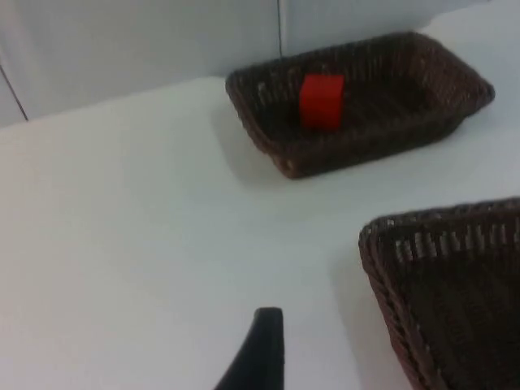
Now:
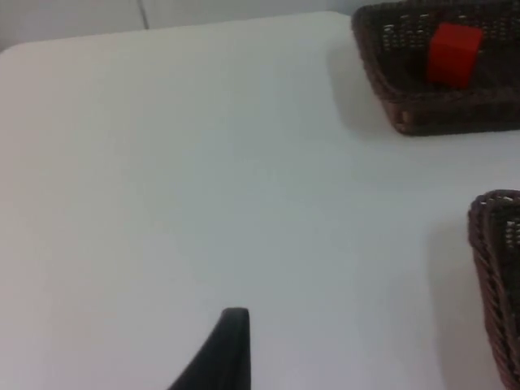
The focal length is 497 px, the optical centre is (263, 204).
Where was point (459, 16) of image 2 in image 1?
[322, 66]
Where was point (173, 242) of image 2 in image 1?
[85, 331]
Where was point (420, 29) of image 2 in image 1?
[290, 82]
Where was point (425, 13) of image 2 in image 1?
[291, 68]
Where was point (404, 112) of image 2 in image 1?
[288, 160]
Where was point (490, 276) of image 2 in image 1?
[387, 298]
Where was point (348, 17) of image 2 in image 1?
[223, 82]
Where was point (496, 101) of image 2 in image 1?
[364, 138]
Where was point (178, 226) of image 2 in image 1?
[88, 313]
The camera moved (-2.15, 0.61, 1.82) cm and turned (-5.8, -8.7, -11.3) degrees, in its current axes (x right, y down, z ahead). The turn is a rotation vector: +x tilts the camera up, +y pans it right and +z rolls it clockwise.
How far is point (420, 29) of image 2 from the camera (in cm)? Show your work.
Same point in image 1: (290, 82)
Lens distortion: small
Corrected for the turn = (290, 82) rotated by (5.8, 8.7, 11.3) degrees = (399, 40)
Parallax in x = 399 - 420 = -21 px
Pixels from centre = 399 - 263 = 136 px
Depth = (focal length * move right - pixels from centre * move ahead) / parallax = (497 * (-2.15) - 136 * 1.82) / (-21) = (-1068.55 - 247.52) / (-21) = -1316.07 / (-21) = 62.7 cm
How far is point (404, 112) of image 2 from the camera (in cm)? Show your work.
Same point in image 1: (288, 160)
Lens distortion: small
Corrected for the turn = (288, 160) rotated by (5.8, 8.7, 11.3) degrees = (379, 121)
Parallax in x = 379 - 404 = -25 px
Pixels from centre = 379 - 263 = 116 px
Depth = (focal length * move right - pixels from centre * move ahead) / parallax = (497 * (-2.15) - 116 * 1.82) / (-25) = (-1068.55 - 211.12) / (-25) = -1279.67 / (-25) = 51.2 cm
